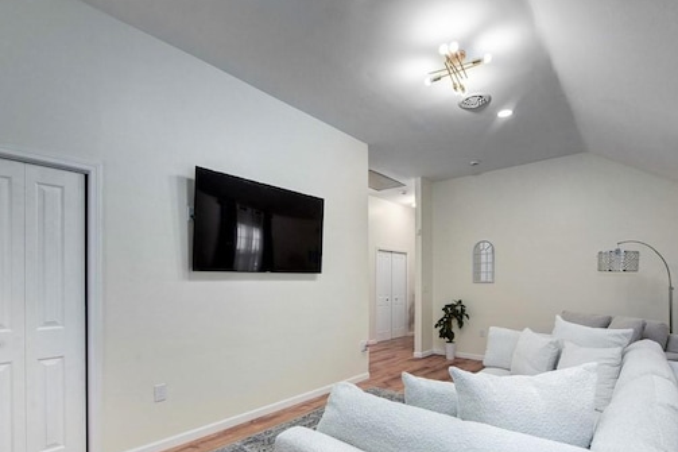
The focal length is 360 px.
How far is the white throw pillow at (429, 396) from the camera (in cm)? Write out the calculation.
Opposite edges: (403, 387), (457, 399)
Physical size ≈ 21.6 cm
Size in pixels = √((457 − 403)² + (399 − 387)²) = 55 px
Distance from the camera = focal length × physical size / size in pixels = 360 × 21.6 / 55 = 141.4 cm
